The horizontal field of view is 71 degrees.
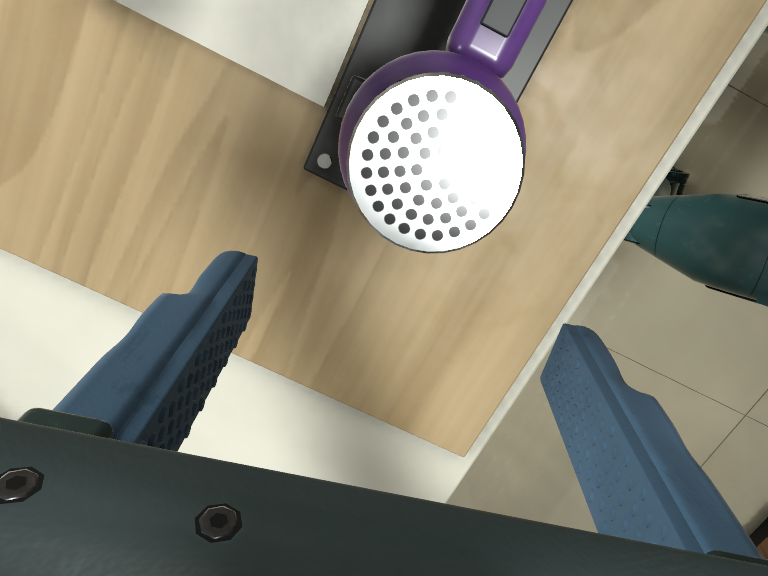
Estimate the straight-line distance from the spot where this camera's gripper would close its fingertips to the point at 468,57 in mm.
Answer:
116

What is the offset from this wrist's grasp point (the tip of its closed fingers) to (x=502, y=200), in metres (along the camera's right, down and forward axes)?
(0.033, -0.038, 0.023)

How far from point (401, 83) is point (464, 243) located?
2.17 inches

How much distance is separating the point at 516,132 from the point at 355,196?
0.055 metres

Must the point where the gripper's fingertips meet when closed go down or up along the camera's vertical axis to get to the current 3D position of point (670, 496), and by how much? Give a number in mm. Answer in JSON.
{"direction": "down", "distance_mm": 28}

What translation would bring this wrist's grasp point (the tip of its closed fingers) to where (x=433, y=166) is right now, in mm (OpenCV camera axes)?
(10, -48, 21)

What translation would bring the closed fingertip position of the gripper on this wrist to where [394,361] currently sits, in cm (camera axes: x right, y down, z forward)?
(0.2, 4.9, 26.8)

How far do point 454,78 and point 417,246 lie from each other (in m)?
0.054

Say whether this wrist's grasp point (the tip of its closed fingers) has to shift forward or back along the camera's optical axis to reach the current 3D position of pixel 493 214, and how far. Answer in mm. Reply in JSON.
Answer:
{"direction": "forward", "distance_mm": 25}

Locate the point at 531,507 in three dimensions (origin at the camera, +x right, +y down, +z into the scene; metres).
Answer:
(0.400, 0.596, 1.453)

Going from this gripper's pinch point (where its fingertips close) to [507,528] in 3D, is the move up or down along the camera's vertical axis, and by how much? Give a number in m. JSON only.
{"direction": "down", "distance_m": 0.020}

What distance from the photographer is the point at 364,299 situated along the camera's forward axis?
40.4 cm

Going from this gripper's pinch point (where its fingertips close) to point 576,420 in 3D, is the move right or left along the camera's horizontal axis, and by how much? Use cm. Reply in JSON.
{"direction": "right", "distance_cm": 4.1}

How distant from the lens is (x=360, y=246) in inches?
15.35

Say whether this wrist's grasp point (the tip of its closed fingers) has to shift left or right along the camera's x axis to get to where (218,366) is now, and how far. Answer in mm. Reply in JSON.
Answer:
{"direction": "left", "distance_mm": 44}

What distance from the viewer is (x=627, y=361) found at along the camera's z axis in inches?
50.80

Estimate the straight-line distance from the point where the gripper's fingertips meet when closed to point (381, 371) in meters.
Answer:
0.277

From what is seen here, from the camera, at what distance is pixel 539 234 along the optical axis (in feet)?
1.244

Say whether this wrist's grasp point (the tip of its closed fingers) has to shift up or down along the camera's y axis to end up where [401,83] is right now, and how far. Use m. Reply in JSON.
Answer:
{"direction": "up", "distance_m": 0.072}

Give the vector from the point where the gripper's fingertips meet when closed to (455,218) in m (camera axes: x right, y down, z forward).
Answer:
(0.018, -0.032, 0.026)
